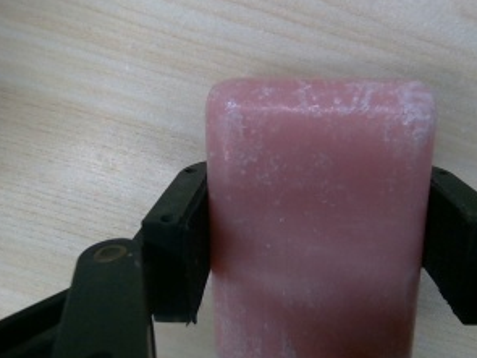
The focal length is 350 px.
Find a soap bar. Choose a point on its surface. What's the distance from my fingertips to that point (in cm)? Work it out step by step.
Where the fingertips would meet: at (308, 185), depth ≈ 11.2 cm
Soap bar: at (320, 144), depth ≈ 6.7 cm
Ahead = object depth - fingertip depth = 6.7 - 11.2 = -4.5 cm
Right of the fingertips ≈ -0.1 cm
Down from the fingertips ≈ -1.0 cm
Total distance = sqrt(ahead^2 + right^2 + down^2) = sqrt((-4.5)^2 + (-0.1)^2 + (-1.0)^2) = 4.6 cm
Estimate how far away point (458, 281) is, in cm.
7.1
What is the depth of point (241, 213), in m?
0.07
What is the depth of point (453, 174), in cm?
10.3
